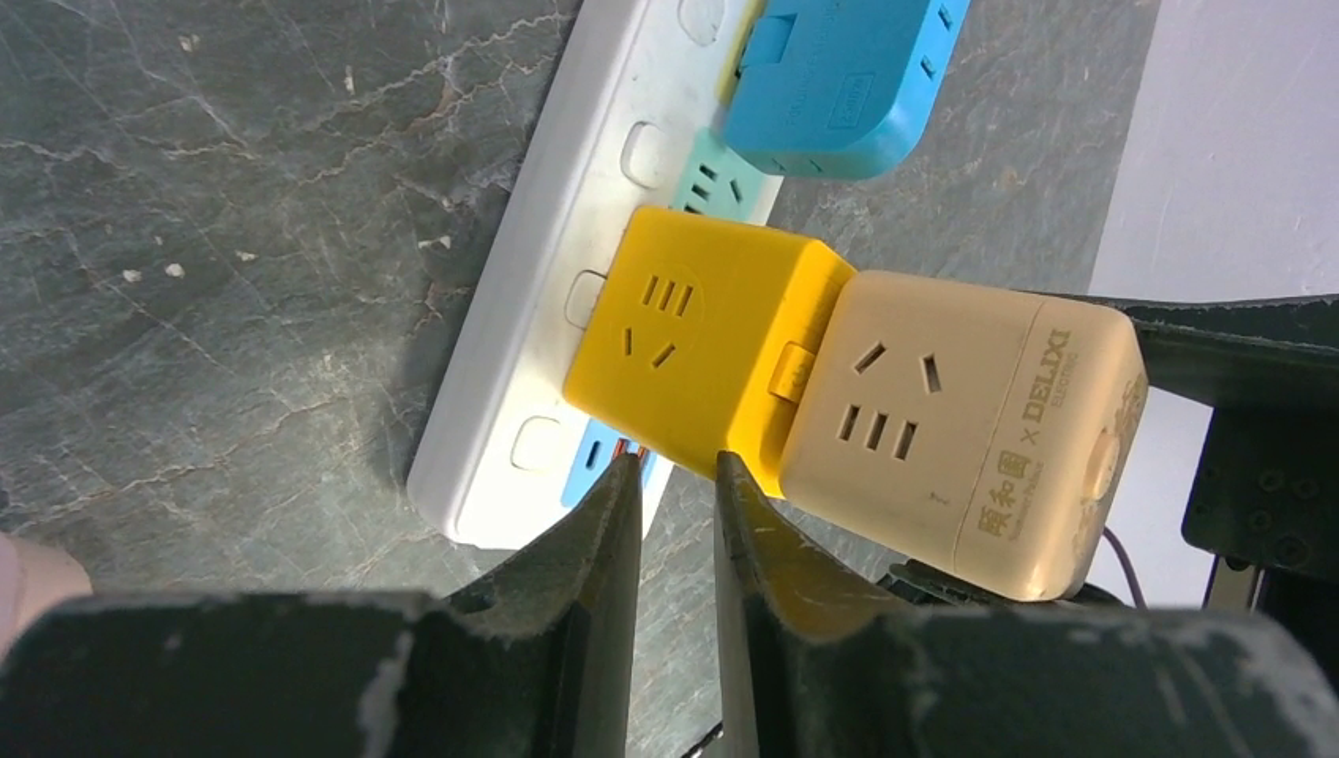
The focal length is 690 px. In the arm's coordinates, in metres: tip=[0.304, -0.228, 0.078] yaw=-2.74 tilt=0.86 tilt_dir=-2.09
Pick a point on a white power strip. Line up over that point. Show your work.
White power strip: pixel (652, 48)
Going straight down, the gripper lands at: (568, 410)
Offset right in the picture ≈ 0.042 m
Offset up in the picture ≈ 0.085 m
Picture right, in the arm's axes = (cos(yaw), sin(yaw)) = (cos(-2.74), sin(-2.74)) = (-0.920, -0.391)
Picture up, in the arm's axes = (-sin(yaw), cos(yaw)) = (0.391, -0.920)
Move = offset right × picture right + offset up × picture up = 0.042 × (-0.920, -0.391) + 0.085 × (0.391, -0.920) = (-0.005, -0.095) m
New position = tip + move = (0.304, -0.228) + (-0.005, -0.095) = (0.299, -0.323) m
Length of the move = √((-0.005)² + (-0.095)²) = 0.095 m
Already lined up (within 0.02 m)? 0.095 ≥ 0.02, so no
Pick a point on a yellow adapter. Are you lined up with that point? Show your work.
Yellow adapter: pixel (717, 299)
Going straight down, the gripper lands at: (568, 410)
Offset right in the picture ≈ 0.025 m
Offset up in the picture ≈ 0.030 m
Picture right, in the arm's axes = (cos(yaw), sin(yaw)) = (cos(-2.74), sin(-2.74)) = (-0.920, -0.391)
Picture up, in the arm's axes = (-sin(yaw), cos(yaw)) = (0.391, -0.920)
Move = offset right × picture right + offset up × picture up = 0.025 × (-0.920, -0.391) + 0.030 × (0.391, -0.920) = (-0.011, -0.037) m
New position = tip + move = (0.304, -0.228) + (-0.011, -0.037) = (0.293, -0.265) m
Length of the move = √((-0.011)² + (-0.037)²) = 0.039 m
Lined up (within 0.02 m)? 0.039 ≥ 0.02, so no
